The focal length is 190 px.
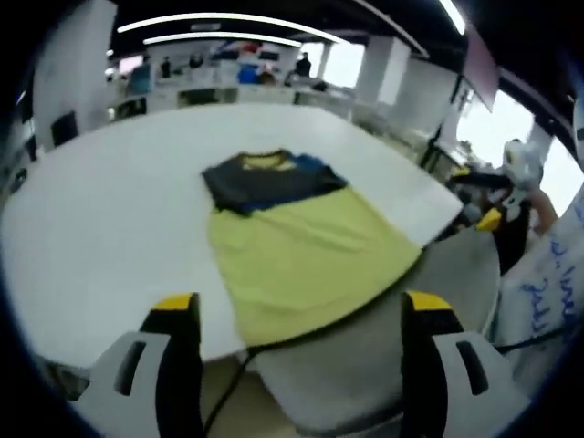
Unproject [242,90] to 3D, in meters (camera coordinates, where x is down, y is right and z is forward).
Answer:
(-1.528, -0.704, 1.999)

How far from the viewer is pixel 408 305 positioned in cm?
8.9

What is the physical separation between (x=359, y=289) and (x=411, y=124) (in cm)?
517.7

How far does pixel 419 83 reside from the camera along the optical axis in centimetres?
333.2

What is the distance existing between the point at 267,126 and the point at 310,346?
772mm

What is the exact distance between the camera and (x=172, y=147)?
1.601 ft

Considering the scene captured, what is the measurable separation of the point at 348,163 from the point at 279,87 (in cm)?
224.6

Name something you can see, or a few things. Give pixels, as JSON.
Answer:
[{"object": "white table", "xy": [101, 228]}]

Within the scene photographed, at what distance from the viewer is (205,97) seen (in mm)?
2528

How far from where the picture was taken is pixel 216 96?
8.632 feet

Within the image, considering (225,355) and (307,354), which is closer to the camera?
(225,355)

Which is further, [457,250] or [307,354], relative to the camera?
[457,250]

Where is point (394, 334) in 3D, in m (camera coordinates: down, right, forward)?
(0.176, 0.140, 0.219)

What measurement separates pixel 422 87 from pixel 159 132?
533.2 cm

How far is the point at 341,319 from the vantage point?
0.232 meters

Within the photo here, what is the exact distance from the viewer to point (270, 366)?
6.66 inches

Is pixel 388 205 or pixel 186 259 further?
pixel 388 205

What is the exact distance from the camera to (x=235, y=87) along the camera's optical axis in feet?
6.675
